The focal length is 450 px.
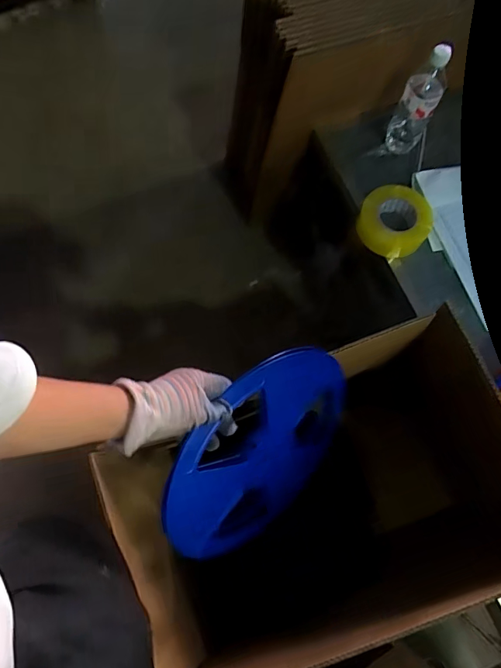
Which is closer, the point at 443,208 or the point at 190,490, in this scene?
the point at 190,490

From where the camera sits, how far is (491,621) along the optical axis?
108.3cm

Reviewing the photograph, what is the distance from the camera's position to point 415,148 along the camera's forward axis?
0.966 metres

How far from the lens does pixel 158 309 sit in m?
1.329

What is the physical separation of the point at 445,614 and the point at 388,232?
644mm

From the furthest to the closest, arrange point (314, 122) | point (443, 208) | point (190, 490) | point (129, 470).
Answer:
point (314, 122) → point (443, 208) → point (129, 470) → point (190, 490)

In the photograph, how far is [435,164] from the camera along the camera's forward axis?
3.164ft

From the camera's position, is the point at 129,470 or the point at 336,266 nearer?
the point at 129,470

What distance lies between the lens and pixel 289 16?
763 millimetres

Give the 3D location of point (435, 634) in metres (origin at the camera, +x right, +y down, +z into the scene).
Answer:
(0.464, 0.754, 1.135)

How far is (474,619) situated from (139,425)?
1.121m

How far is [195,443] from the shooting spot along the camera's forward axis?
1.662ft

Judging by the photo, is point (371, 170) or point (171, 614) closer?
point (171, 614)

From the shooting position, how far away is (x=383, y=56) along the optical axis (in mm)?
837

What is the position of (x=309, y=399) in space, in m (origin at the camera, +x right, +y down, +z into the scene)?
(0.083, 0.091, 0.630)

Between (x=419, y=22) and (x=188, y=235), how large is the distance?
36.20 inches

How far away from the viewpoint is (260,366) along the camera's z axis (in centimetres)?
52.7

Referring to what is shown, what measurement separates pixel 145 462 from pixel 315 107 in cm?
80.9

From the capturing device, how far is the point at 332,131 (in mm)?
1059

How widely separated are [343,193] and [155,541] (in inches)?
39.12

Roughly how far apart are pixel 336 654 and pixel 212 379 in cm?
39.6

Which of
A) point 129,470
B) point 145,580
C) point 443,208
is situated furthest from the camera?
point 443,208

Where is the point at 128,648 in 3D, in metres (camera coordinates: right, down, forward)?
(-0.102, 0.264, 0.379)
